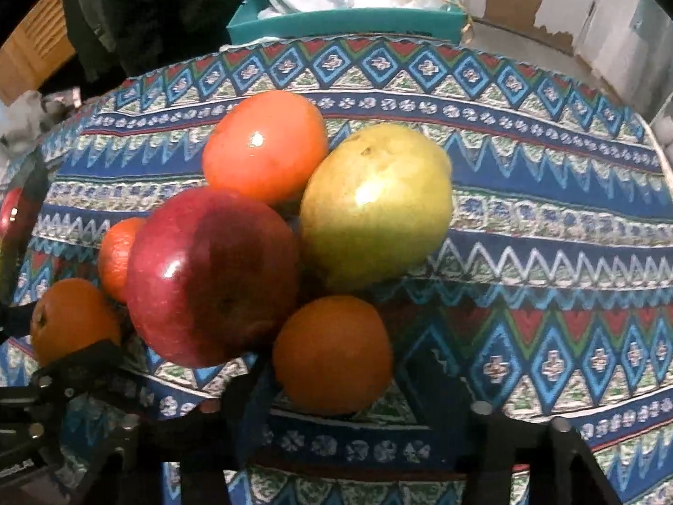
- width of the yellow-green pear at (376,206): 5.8 centimeters
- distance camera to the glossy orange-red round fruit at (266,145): 10.8 centimeters
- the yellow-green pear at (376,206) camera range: 9.3 centimeters
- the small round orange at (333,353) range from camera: 9.0 centimeters
